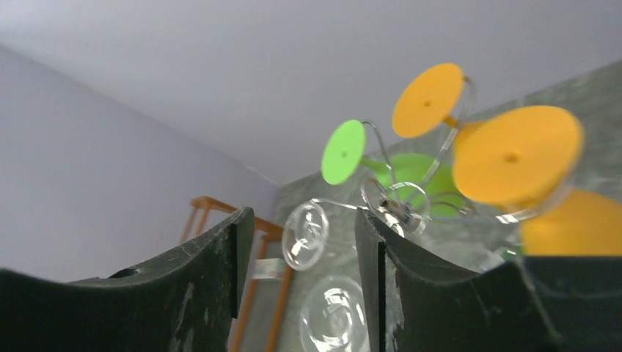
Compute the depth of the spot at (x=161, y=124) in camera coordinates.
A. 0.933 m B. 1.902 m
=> A
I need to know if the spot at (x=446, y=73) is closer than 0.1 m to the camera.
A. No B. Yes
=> A
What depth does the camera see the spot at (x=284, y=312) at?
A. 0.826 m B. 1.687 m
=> A
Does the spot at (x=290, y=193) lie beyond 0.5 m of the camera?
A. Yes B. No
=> A
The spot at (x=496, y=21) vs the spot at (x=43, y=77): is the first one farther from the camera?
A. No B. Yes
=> A
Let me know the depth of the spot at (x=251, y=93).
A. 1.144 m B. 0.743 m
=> B
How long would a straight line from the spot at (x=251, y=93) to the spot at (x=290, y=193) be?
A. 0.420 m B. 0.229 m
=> A
